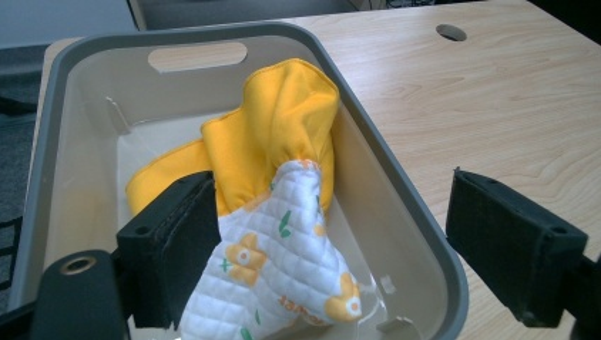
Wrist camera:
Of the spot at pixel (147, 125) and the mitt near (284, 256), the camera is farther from the spot at pixel (147, 125).
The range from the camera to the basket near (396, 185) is 0.187 metres.
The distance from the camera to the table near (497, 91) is 0.401 metres.
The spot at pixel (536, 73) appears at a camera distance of 0.440 metres.
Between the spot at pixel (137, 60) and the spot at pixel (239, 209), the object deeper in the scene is the spot at pixel (137, 60).
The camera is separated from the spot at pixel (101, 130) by 0.254 metres.
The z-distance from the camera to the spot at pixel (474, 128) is 0.352 metres.
